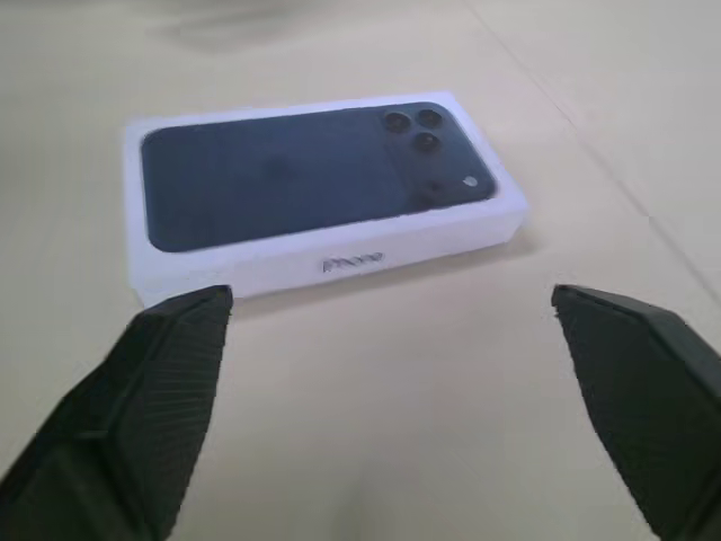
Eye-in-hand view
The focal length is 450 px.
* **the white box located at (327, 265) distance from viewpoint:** 19.3 cm.
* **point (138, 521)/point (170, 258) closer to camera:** Point (138, 521).
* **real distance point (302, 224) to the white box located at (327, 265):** 2.1 cm.
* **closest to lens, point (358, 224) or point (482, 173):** Point (358, 224).
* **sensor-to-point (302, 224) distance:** 18.5 cm.
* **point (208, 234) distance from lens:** 17.4 cm.
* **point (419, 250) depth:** 20.9 cm.
